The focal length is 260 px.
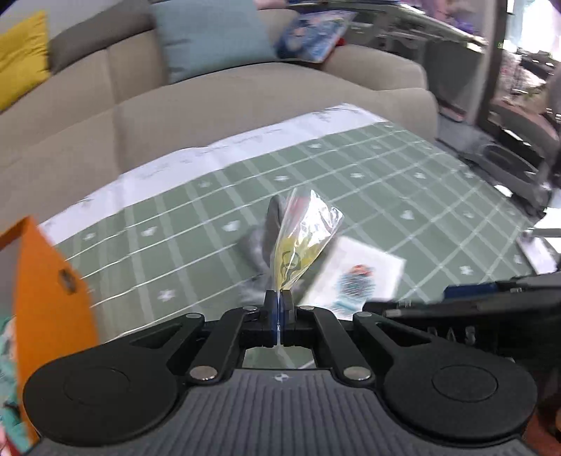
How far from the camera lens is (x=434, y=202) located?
300 millimetres

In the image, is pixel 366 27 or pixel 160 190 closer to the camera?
pixel 160 190

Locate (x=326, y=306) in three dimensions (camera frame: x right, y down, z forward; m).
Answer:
(0.035, 0.056, 0.198)

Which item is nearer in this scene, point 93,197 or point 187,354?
point 187,354

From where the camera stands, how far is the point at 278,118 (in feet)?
1.603

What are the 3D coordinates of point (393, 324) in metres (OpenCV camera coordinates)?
(0.039, 0.032, 0.081)

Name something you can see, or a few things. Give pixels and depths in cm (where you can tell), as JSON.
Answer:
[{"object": "blue-grey cushion", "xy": [210, 35], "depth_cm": 72.2}, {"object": "orange box", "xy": [45, 298]}, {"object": "green checked cloth", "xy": [403, 182], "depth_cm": 32.8}, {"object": "clear plastic bag", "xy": [302, 238]}]

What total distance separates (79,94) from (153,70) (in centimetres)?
31.0

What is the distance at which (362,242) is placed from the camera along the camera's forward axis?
0.262 meters

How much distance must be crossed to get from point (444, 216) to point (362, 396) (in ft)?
0.996

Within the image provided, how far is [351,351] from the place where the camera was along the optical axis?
0.221 ft

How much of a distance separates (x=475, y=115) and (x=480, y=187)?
5.671ft

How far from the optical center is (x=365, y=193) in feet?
1.028

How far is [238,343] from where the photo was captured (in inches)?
3.18

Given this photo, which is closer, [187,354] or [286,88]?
[187,354]

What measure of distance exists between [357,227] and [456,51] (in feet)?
6.397

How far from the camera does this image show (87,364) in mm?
50

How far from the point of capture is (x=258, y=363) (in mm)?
183
